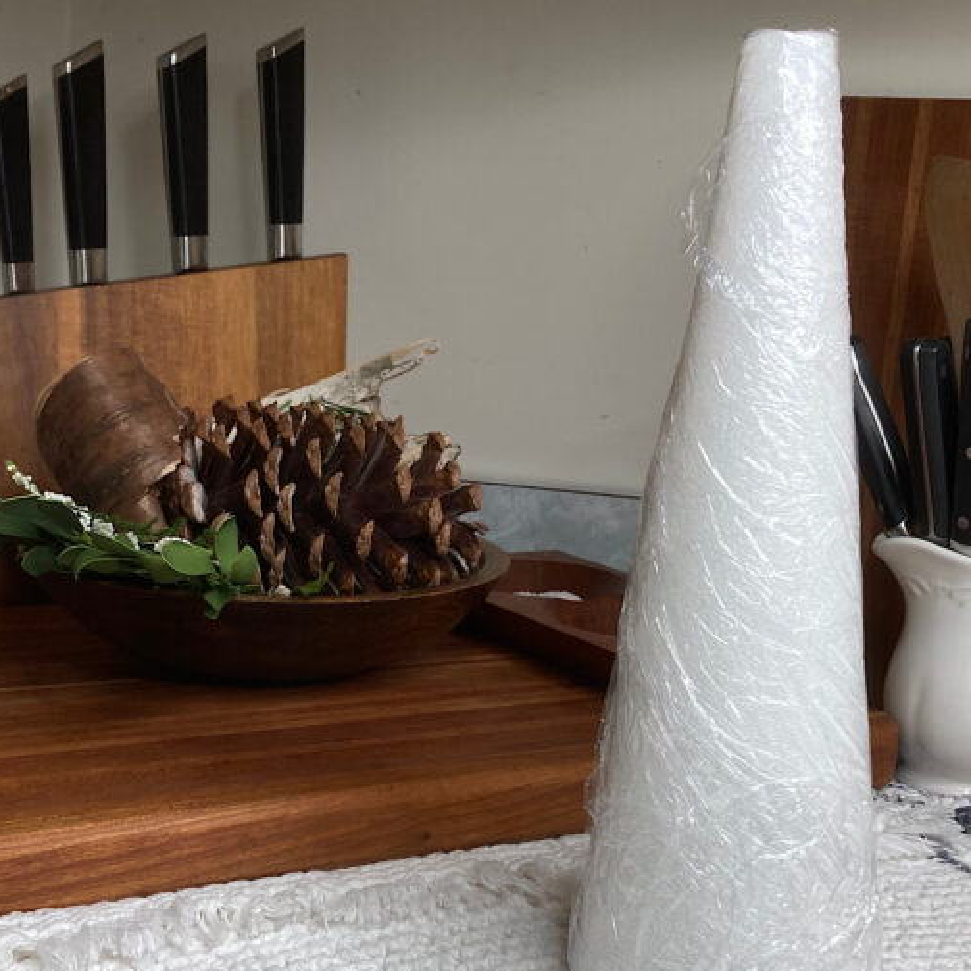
[INFO] the knife block seen at (62, 331) camera depth: 123.9 cm
[INFO] the large pine cone seen at (327, 497) real width: 9.1 cm
[INFO] measured depth of the wooden bowl seen at (272, 625): 103.5 cm
[INFO] sensor-to-plastic wrap on cone seen at (745, 631) distance: 75.4 cm
[INFO] viewer distance to the large pine cone seen at (327, 497): 104.1 cm
[INFO] the large pine cone seen at (327, 497) length estimate: 16.3 cm
